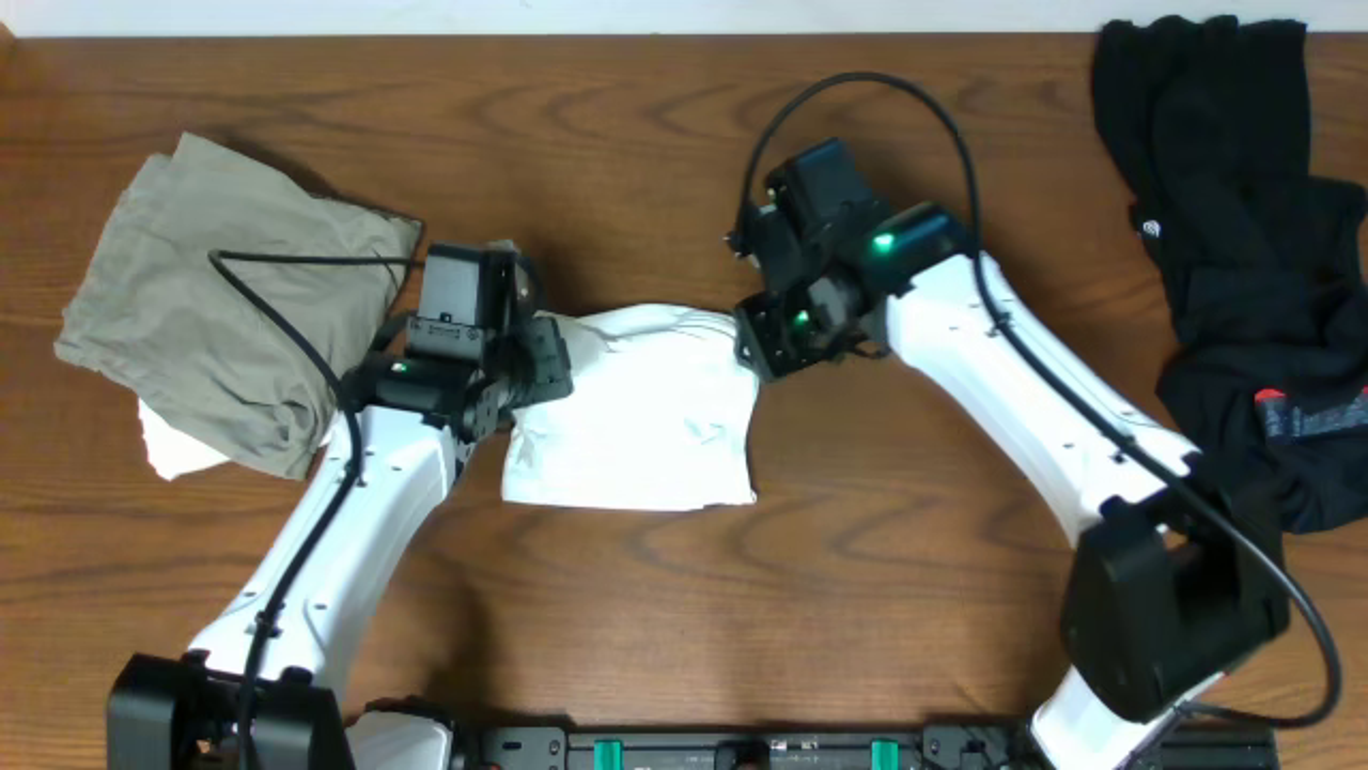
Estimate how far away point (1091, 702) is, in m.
0.57
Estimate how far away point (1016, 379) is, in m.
0.50
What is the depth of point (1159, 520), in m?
0.48
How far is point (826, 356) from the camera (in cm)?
75.1
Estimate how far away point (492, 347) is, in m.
0.69
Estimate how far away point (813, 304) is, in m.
0.69
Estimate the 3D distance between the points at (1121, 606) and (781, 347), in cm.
34.9
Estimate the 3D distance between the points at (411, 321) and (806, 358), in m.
0.29
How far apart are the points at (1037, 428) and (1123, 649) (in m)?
0.11
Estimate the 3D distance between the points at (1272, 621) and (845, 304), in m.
0.28
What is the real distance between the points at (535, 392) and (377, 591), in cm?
26.8
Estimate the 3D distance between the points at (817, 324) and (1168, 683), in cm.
33.0
